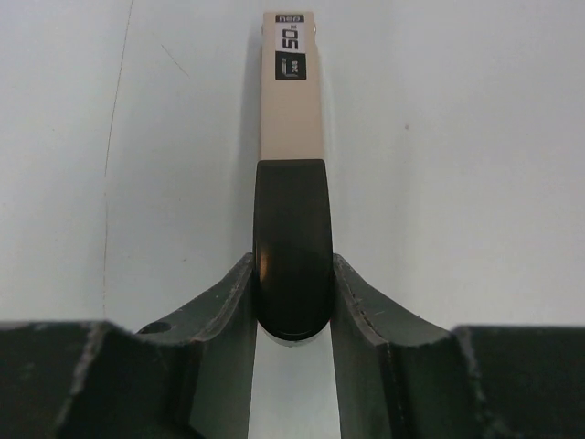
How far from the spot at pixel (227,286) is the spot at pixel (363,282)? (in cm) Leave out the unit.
4.1
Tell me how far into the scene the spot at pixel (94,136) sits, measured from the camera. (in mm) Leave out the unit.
181
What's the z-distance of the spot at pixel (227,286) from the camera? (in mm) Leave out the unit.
106
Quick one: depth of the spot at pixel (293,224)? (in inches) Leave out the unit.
5.1
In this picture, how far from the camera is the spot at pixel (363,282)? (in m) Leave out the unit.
0.110
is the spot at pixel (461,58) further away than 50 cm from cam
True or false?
false
